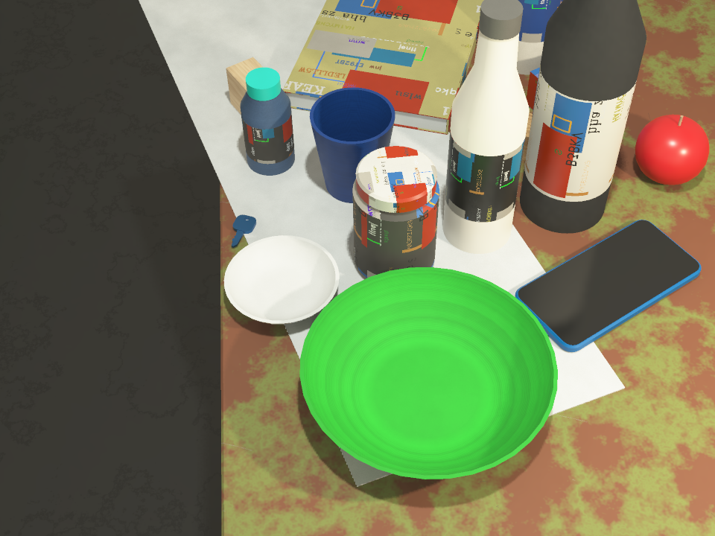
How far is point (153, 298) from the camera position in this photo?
1771mm

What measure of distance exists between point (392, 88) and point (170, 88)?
4.040ft

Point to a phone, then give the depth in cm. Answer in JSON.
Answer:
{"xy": [608, 284], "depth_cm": 84.9}

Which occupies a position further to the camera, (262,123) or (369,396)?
(262,123)

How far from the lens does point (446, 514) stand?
2.380 ft

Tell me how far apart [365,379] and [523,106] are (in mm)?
242

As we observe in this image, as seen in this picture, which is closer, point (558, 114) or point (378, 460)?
point (378, 460)

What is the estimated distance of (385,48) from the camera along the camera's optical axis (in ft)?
3.410

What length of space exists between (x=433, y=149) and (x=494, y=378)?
10.56 inches

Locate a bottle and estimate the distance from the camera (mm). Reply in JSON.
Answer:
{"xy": [267, 123], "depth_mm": 901}

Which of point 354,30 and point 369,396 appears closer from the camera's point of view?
point 369,396

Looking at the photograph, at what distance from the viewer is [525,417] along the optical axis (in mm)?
751

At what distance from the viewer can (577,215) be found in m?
0.883

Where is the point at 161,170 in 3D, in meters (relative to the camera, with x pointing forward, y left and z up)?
(1.977, 0.378, 0.188)

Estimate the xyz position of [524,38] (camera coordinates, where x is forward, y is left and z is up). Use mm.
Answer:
(1010, -165, 227)

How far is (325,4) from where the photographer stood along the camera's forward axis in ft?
3.575

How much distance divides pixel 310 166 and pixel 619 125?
290 millimetres

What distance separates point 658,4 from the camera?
111.9 cm

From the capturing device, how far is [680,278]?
852 mm
